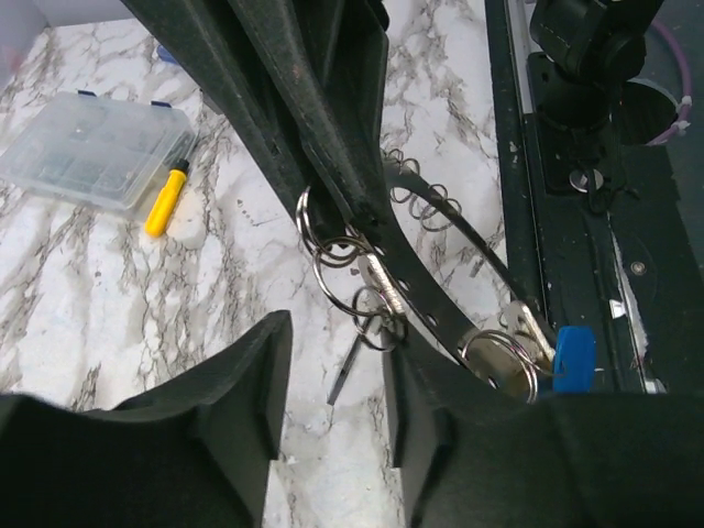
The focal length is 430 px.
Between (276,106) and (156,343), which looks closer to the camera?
(276,106)

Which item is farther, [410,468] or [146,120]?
[146,120]

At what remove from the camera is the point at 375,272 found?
11.0 cm

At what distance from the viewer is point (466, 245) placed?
15.94 inches

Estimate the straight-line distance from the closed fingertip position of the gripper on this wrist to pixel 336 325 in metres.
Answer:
0.240

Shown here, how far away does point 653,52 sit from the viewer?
0.482 m

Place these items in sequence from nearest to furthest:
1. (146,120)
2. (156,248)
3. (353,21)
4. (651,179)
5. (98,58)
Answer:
(353,21) → (651,179) → (156,248) → (146,120) → (98,58)

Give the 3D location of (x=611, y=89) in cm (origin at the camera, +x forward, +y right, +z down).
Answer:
(36.9, 22.1, -15.6)

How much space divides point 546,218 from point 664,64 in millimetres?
249

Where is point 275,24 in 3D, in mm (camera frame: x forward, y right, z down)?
(98, -18, -56)

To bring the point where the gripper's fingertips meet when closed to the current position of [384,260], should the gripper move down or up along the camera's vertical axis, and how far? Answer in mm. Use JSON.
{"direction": "up", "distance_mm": 21}

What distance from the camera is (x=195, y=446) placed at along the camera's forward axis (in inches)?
2.44

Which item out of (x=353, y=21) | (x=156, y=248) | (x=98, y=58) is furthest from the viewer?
(x=98, y=58)

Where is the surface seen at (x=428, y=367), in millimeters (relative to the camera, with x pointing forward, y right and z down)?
(95, 16, 22)

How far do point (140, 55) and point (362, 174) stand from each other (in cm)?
68.3

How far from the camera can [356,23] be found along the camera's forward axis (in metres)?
0.141

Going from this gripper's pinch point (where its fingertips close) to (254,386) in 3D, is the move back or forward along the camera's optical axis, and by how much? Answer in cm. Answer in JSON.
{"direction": "back", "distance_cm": 5.4}

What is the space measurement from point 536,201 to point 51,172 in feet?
1.717

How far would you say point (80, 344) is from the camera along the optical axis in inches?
16.44

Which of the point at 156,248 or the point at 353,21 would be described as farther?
the point at 156,248

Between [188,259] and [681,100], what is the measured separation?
1.758 feet

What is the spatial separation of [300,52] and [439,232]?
0.330 meters

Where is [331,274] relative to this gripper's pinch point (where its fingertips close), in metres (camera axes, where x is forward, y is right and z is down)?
(0.263, -0.016, -0.014)

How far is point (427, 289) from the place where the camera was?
4.35 inches

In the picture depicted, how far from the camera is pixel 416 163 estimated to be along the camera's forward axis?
0.457 meters

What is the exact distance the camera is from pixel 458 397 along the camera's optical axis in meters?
0.077

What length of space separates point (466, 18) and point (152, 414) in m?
0.633
